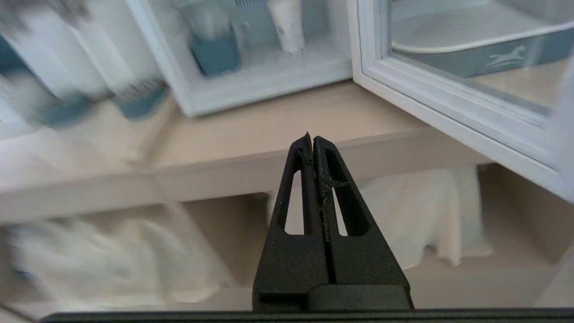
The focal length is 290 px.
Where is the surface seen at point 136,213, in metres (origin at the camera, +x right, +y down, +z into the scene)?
(-0.434, 0.152, 0.838)

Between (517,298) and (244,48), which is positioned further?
(517,298)

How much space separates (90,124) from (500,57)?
0.873 meters

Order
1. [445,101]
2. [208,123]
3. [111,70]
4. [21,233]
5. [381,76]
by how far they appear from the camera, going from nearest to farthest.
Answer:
[445,101]
[381,76]
[208,123]
[111,70]
[21,233]

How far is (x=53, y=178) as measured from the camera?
0.560m

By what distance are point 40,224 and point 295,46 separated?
96.7 cm

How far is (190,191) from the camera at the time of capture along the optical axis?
56.3cm

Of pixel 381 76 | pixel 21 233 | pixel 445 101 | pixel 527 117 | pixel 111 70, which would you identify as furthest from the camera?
pixel 21 233

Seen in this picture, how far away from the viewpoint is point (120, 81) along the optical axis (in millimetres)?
742

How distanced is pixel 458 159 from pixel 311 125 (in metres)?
0.251

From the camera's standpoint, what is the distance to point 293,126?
0.516 meters

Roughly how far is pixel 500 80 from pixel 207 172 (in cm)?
52.4

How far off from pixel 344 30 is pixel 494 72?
0.270 m

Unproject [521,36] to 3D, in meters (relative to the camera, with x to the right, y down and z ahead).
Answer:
(0.371, -0.198, 0.463)

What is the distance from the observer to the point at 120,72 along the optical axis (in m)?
0.724

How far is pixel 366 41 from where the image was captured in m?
0.464

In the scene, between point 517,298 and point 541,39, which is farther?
point 517,298

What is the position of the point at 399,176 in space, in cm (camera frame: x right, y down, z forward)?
(24.8, 3.4, 65.1)

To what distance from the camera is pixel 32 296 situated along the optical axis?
39.06 inches

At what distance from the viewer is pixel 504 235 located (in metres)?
0.785

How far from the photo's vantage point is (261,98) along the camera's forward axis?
0.587 m

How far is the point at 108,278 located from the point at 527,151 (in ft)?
3.673

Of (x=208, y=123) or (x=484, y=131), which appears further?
(x=208, y=123)
